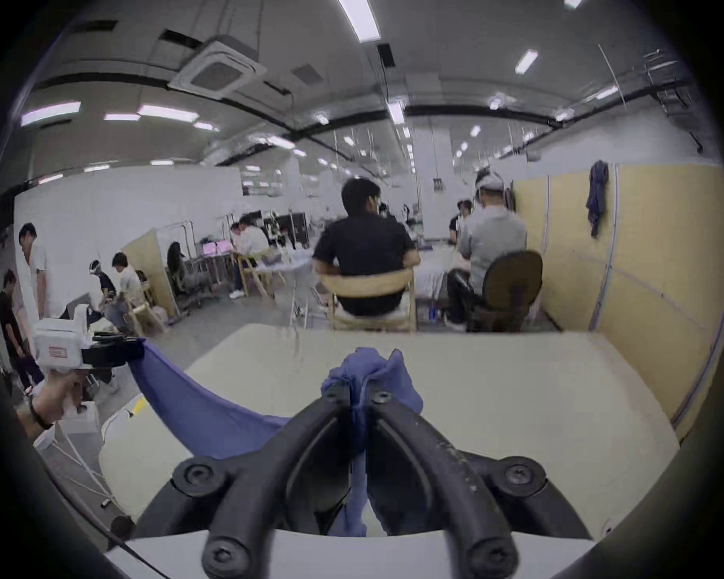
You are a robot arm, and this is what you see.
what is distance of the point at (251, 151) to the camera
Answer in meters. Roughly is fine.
Close to 5.77 m.

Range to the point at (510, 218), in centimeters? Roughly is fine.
Depth: 111 cm.

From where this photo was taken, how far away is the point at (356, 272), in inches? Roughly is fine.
I'd say 46 in.

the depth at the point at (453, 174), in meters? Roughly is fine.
That's 5.31 m.

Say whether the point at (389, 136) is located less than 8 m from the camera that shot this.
Yes.

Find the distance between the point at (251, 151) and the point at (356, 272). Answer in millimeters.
They're about 7343 mm apart.

